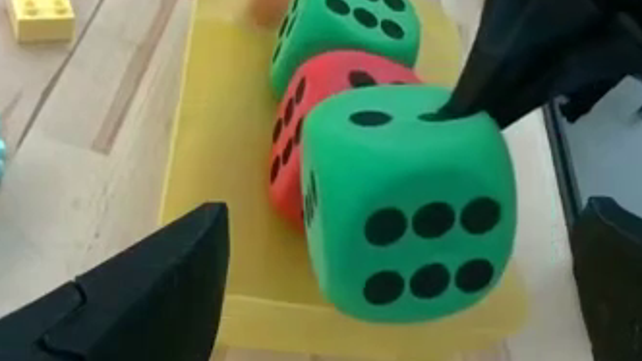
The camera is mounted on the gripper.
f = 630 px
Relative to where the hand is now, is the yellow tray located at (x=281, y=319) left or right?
Left
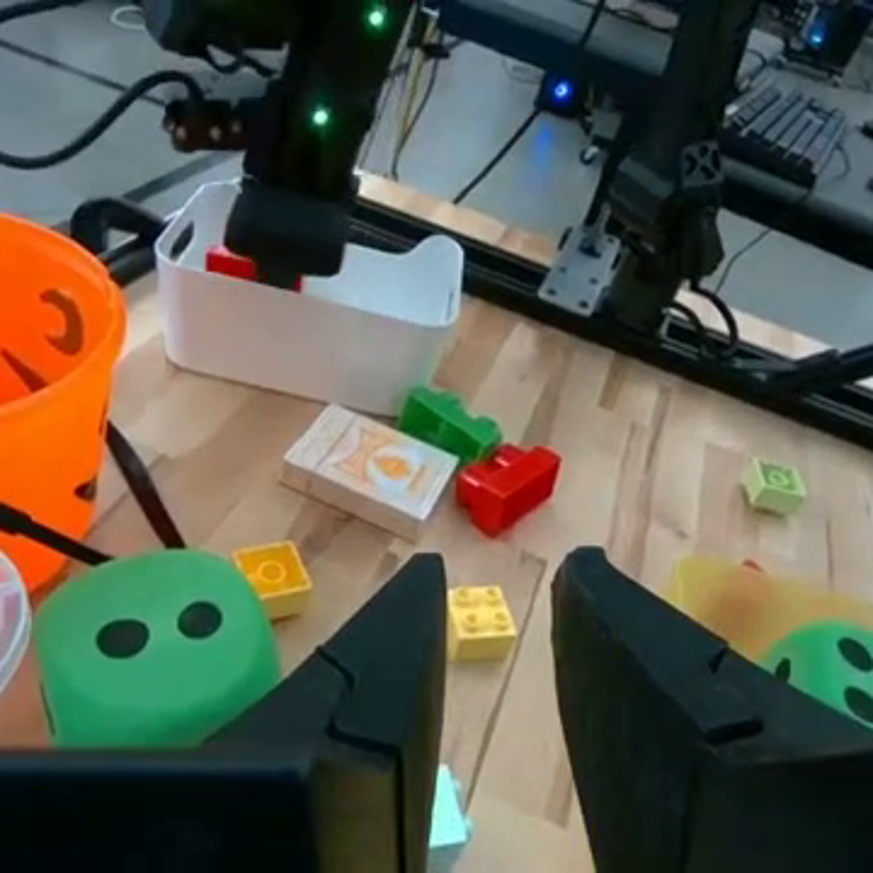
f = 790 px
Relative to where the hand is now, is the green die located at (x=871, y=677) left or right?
Right
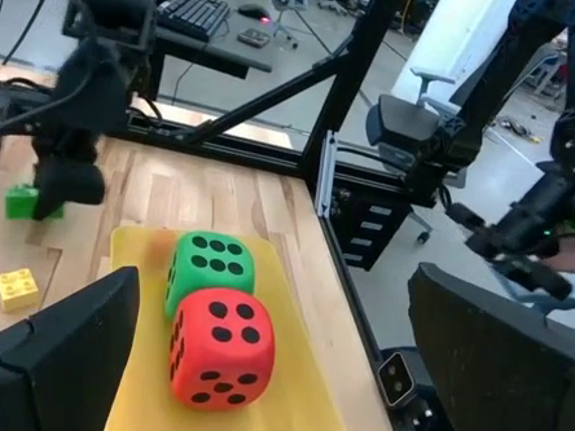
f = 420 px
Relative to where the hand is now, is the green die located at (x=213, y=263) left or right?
Left
